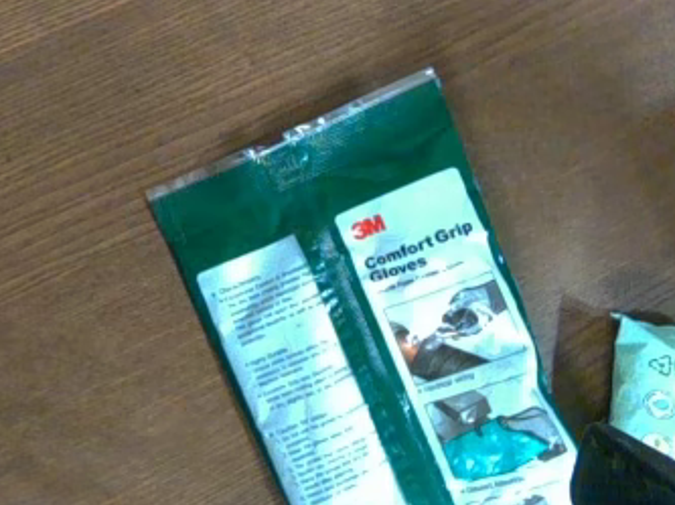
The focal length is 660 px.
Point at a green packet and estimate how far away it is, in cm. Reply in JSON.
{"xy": [329, 236], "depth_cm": 30.3}
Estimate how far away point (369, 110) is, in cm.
30.5
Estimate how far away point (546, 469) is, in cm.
29.8
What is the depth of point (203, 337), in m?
0.313
